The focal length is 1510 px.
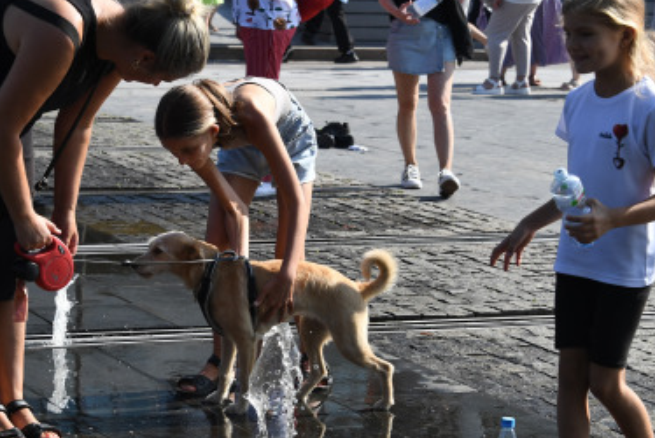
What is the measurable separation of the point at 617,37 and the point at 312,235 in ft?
15.9

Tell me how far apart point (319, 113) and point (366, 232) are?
19.2 ft

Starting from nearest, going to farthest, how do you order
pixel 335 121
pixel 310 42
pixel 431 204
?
pixel 431 204 → pixel 335 121 → pixel 310 42

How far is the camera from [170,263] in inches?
229

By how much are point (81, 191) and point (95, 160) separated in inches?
58.7

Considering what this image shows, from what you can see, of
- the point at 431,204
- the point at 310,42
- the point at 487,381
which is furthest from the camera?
the point at 310,42

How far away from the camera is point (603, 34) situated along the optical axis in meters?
4.74

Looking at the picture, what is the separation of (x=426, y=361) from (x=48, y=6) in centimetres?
268

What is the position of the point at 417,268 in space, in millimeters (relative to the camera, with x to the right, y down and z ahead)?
(519, 287, 8685)

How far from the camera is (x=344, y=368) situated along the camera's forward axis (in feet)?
22.1

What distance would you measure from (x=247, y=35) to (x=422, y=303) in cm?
271

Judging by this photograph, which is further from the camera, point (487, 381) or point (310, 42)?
point (310, 42)

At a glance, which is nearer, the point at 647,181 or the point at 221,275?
the point at 647,181

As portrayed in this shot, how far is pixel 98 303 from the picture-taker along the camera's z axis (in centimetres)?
764

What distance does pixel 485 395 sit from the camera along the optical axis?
628cm

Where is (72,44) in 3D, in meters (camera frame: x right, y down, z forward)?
(-0.83, -0.57, 4.88)

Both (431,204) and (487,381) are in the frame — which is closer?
(487,381)

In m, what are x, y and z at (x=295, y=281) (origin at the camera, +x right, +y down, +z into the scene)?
(-0.12, 0.24, 5.75)

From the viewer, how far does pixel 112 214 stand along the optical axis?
10.1 meters

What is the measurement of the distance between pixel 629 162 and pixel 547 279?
3.90 m

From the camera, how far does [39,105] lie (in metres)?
4.96

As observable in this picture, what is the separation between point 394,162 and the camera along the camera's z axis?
1258 cm

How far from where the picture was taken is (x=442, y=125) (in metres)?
11.0
